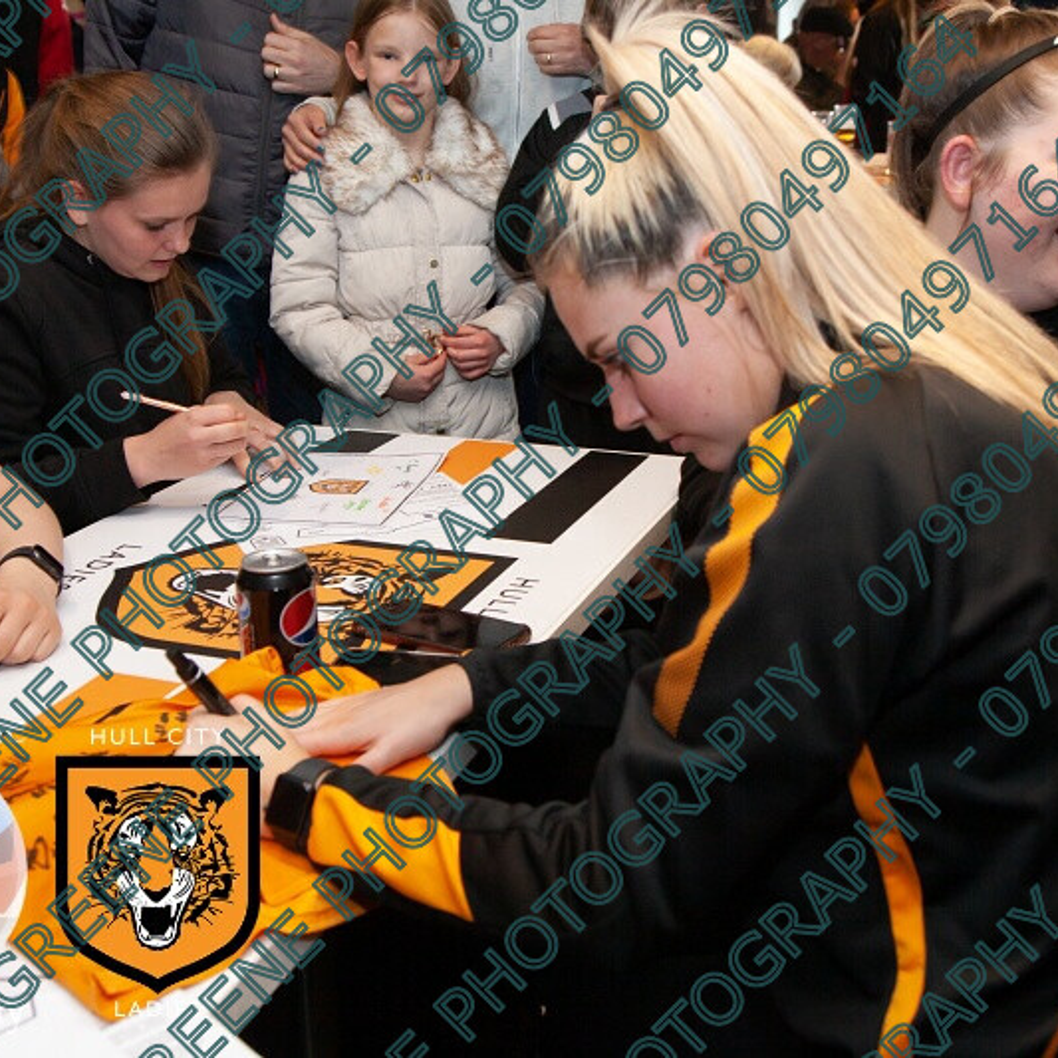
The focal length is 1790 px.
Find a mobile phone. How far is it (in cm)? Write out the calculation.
Location: (443, 632)
Edges: (346, 632), (529, 632)
Size in the image = 529 - 346 = 183 px
Real size ~ 15.1 cm
Depth = focal length * real size / size in the image = 1790 * 15.1 / 183 = 147.7 cm
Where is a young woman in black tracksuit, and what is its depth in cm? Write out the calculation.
Location: (98, 312)
Edges: (94, 519), (102, 74)
Size in the image = sqrt((102 - 94)**2 + (519 - 74)**2) = 445 px
Real size ~ 47.3 cm
Depth = focal length * real size / size in the image = 1790 * 47.3 / 445 = 190.3 cm
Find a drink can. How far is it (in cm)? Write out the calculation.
Location: (276, 604)
Edges: (266, 550), (288, 671)
Size in the image = sqrt((288 - 266)**2 + (671 - 550)**2) = 123 px
Real size ~ 9.5 cm
Depth = focal length * real size / size in the image = 1790 * 9.5 / 123 = 138.3 cm
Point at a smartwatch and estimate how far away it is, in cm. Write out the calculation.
Location: (296, 802)
Edges: (280, 844), (312, 757)
Size in the image = sqrt((312 - 280)**2 + (844 - 757)**2) = 93 px
Real size ~ 6.2 cm
Depth = focal length * real size / size in the image = 1790 * 6.2 / 93 = 119.3 cm
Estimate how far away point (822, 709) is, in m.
1.056
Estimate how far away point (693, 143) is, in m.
1.110
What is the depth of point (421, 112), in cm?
228.4
